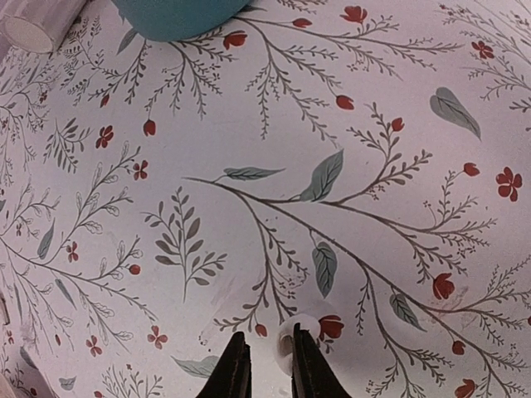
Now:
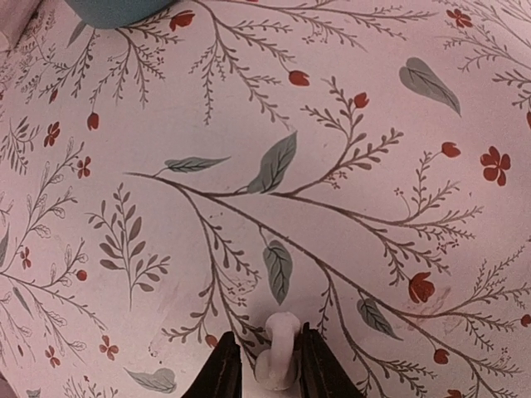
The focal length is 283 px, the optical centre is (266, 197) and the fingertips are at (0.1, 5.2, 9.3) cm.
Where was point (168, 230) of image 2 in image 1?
[225, 230]
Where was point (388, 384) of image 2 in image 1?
[413, 371]
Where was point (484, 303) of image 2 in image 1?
[496, 303]
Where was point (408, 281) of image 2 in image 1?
[433, 280]
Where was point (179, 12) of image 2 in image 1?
[232, 32]
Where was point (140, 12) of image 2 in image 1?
[197, 28]
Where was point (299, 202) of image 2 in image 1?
[344, 210]
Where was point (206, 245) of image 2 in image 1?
[261, 244]
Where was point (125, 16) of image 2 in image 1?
[183, 32]
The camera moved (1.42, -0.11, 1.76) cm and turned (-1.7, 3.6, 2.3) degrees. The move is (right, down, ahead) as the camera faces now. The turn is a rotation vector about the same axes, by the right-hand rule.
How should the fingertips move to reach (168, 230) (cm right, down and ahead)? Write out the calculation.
Match in image 1: (225, 230)
Lens distortion: too large to triangulate
Depth ≈ 11.2 cm
Right of the camera ≈ -4.1 cm
Down from the camera ≈ 1.4 cm
From the fingertips = (right, down, depth) − fingertips = (-4.1, 1.4, 11.2) − (0.1, 5.2, 9.3) = (-4.2, -3.8, 1.9) cm
Would the fingertips close on that exact spot? no
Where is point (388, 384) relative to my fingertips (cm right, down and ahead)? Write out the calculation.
Match in image 1: (413, 371)
Lens distortion: significant, but it mostly cancels in the depth
Without the rotation = (413, 371) rotated by (1.7, -3.6, -2.3) degrees = (395, 349)
Disparity in y = 349 − 384 = -35 px
Pixels from centre = 349 − 197 = 152 px
Depth = (focal length × move down − pixels from centre × move ahead) / disparity = (283 × (-0.11) − 152 × 1.76) / (-35) = (-31.13 − 267.52) / (-35) = -298.65 / (-35) = 8.5 cm
Right of the camera ≈ 4.7 cm
Down from the camera ≈ 7.2 cm
From the fingertips = (right, down, depth) − fingertips = (4.7, 7.2, 8.5) − (0.1, 5.2, 9.3) = (4.6, 2.0, -0.8) cm
Would the fingertips close on that exact spot? maybe
